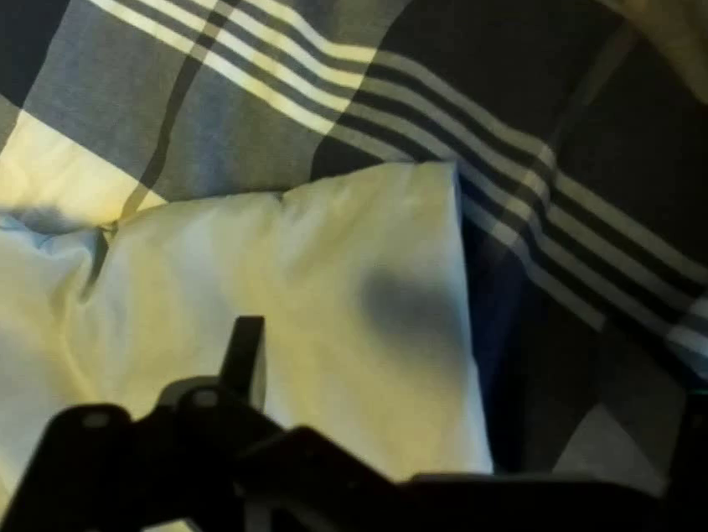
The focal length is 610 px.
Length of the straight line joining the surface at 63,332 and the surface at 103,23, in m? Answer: 0.145
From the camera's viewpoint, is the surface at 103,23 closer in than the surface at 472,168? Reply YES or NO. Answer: NO
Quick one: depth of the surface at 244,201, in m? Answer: 0.247
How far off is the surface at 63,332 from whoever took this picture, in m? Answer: 0.271
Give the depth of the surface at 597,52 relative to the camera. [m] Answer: 0.236
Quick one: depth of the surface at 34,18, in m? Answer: 0.291
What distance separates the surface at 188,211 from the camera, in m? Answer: 0.256
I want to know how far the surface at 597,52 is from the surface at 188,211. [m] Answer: 0.170
